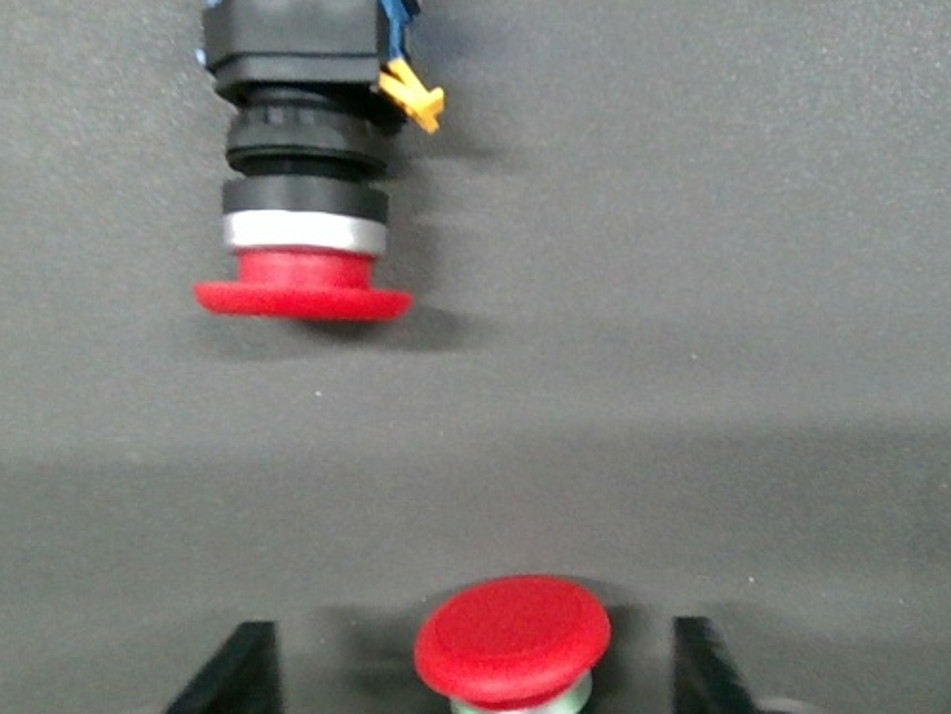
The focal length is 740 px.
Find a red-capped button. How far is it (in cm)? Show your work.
Pixel: (512, 642)
Edge pixels: (416, 668), (607, 620)
Size in pixels = sqrt((607 - 416)^2 + (668 - 620)^2) = 197 px
True size ≈ 3.8 cm
Distance = focal length * true size / size in pixels = 740 * 3.8 / 197 = 14.3 cm
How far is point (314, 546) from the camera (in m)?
0.17
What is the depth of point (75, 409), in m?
0.16
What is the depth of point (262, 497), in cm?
16.5
